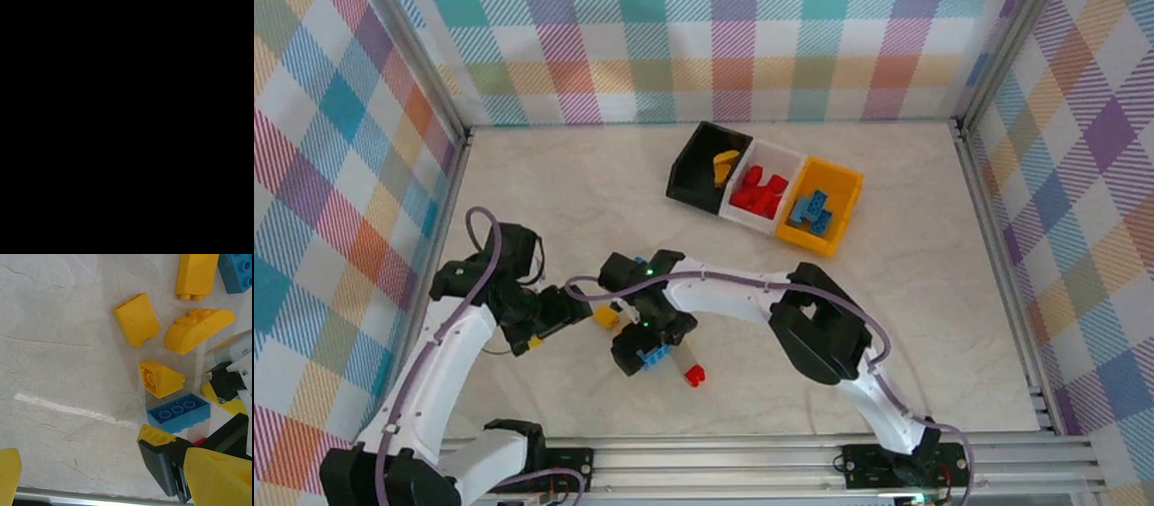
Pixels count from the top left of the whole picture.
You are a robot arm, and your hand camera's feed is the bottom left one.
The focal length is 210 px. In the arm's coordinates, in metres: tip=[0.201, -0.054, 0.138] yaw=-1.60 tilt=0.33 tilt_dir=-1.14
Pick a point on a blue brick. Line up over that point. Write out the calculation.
Blue brick: pixel (243, 269)
Going straight down, the gripper lands at: (65, 380)
Error right in the picture ≈ 0.168 m
Error up in the picture ≈ 0.101 m
Picture right, in the arm's axes = (cos(yaw), sin(yaw)) = (cos(-1.60), sin(-1.60)) = (-0.029, -1.000)
Picture up, in the arm's axes = (-sin(yaw), cos(yaw)) = (1.000, -0.029)
Move = error right × picture right + error up × picture up = 0.168 × (-0.029, -1.000) + 0.101 × (1.000, -0.029) = (0.096, -0.171) m
Goal = tip + move = (0.201, -0.054) + (0.096, -0.171) = (0.297, -0.225) m
Distance to move = √(0.096² + (-0.171)²) = 0.196 m
Lined up before moving (within 0.02 m)? 0.196 ≥ 0.02, so no
